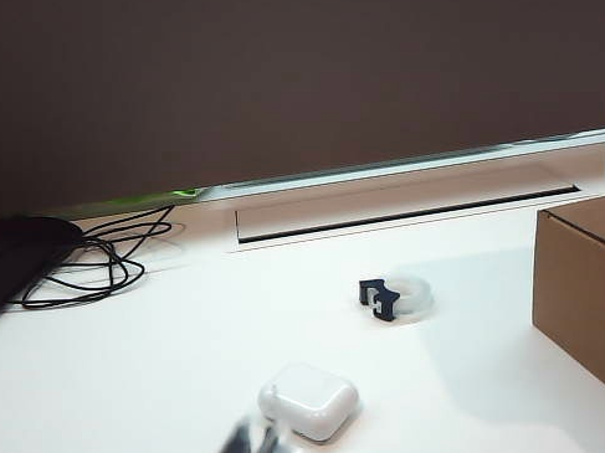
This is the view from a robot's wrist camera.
Could you estimate how far pixel (21,221) is from the camera? (Unit: m)
Answer:
0.620 meters from the camera.
Is the distance from the camera to pixel (513,247) greater than the distance to pixel (400,114)?
Answer:
No
Work out how far pixel (470,397) is from the camera's viewpoint. (Unit: m)
Answer:
0.339 meters from the camera.
Depth of pixel (287,451) from the viewer? (Unit: m)
Answer:
Around 0.315 meters.
What's the range from the camera to pixel (442,356)? (Unit: m)
Answer:
I'd estimate 0.375 meters.
Along the viewing direction, how far away is pixel (37,317)? (Unit: m)
Answer:
It's roughly 0.470 meters from the lens.
How distant is pixel (470,397) from pixel (21,221)? (Unit: m)
Answer:
About 0.505 meters, straight-line.
